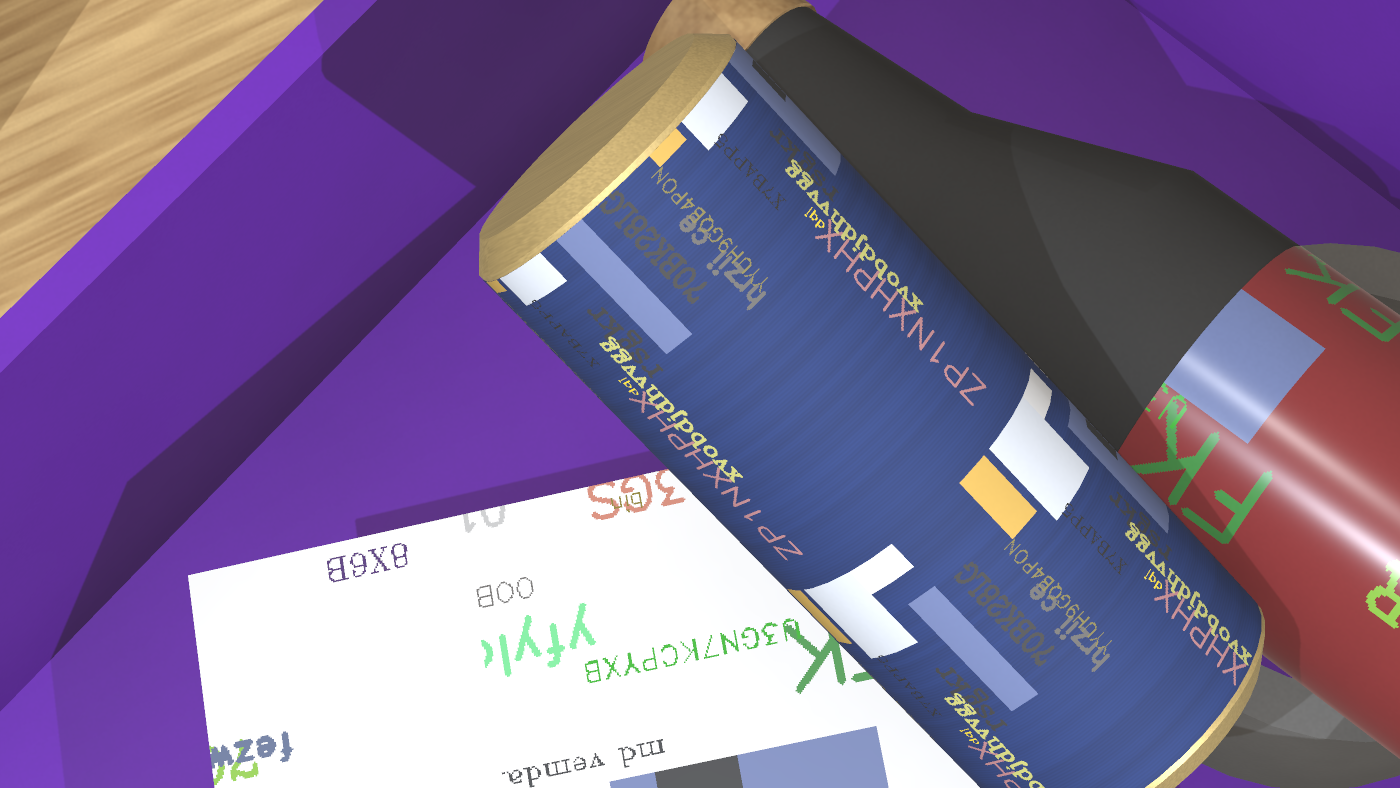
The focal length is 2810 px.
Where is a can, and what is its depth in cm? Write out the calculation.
Location: (871, 431)
Edge pixels: (572, 123), (1199, 764)
Apparent size = sqrt((1199 - 572)**2 + (764 - 123)**2) = 897 px
True size ~ 13.9 cm
Distance = focal length * true size / apparent size = 2810 * 13.9 / 897 = 43.5 cm
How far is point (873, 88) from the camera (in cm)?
49.8
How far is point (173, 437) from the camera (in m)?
0.530
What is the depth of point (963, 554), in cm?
42.0
